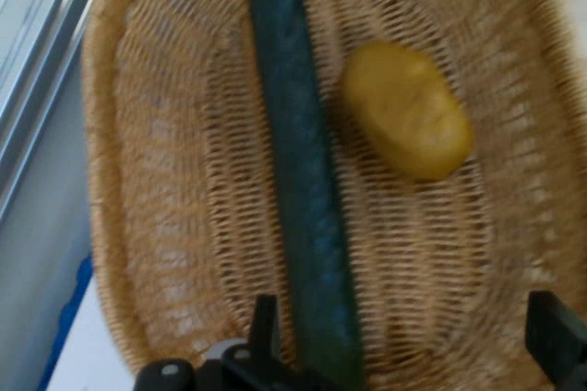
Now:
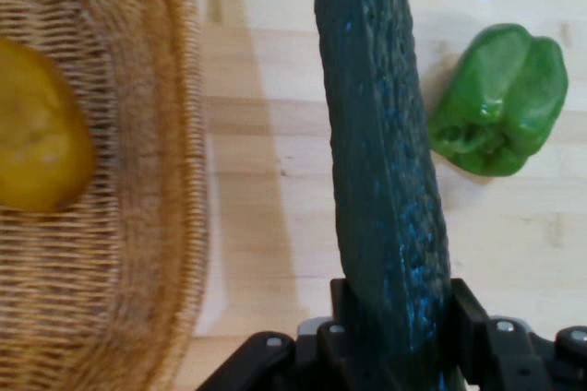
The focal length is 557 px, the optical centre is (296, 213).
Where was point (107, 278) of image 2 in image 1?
[484, 235]
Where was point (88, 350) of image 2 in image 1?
[481, 297]
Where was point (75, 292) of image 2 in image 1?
[458, 249]
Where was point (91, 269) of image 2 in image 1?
[468, 228]
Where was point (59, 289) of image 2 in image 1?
[445, 246]
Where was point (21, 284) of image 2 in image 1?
[412, 244]
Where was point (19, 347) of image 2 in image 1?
[421, 296]
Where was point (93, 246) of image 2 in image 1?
[466, 208]
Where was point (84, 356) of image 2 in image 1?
[479, 302]
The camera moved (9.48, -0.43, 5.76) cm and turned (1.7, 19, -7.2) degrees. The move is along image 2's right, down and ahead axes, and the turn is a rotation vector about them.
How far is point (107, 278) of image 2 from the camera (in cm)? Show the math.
Match in image 1: (484, 235)
Lens distortion: small
Without the rotation = (484, 235) rotated by (-1.7, -19, 7.2) degrees = (288, 261)
Disparity in x = 288 - 107 = 181 px
Pixels from centre = 288 - 296 = -8 px
Depth = (focal length × move right - pixels from centre × move ahead) / disparity = (557 × 9.48 - (-8) × 5.76) / 181 = (5280.36 - (-46.08)) / 181 = 5326.44 / 181 = 29.4 cm
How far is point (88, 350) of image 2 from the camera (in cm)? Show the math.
Match in image 1: (481, 297)
Lens distortion: small
Without the rotation = (481, 297) rotated by (-1.7, -19, 7.2) degrees = (278, 320)
Disparity in x = 278 - 88 = 190 px
Pixels from centre = 278 - 296 = -18 px
Depth = (focal length × move right - pixels from centre × move ahead) / disparity = (557 × 9.48 - (-18) × 5.76) / 190 = (5280.36 - (-103.68)) / 190 = 5384.04 / 190 = 28.3 cm
